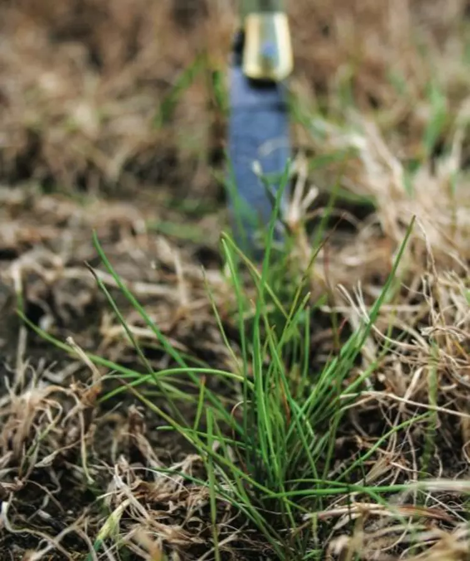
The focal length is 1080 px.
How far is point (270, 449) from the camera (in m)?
0.247
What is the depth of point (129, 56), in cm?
44.1
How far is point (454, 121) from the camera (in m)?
0.380
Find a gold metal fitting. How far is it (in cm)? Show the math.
Pixel: (267, 46)
Edge pixels: (265, 11), (268, 79)
Size in the image = sqrt((268 - 265)^2 + (79 - 11)^2) = 68 px
Physical size: about 2.1 cm
Depth = focal length * physical size / size in the image = 1080 * 2.1 / 68 = 33.4 cm
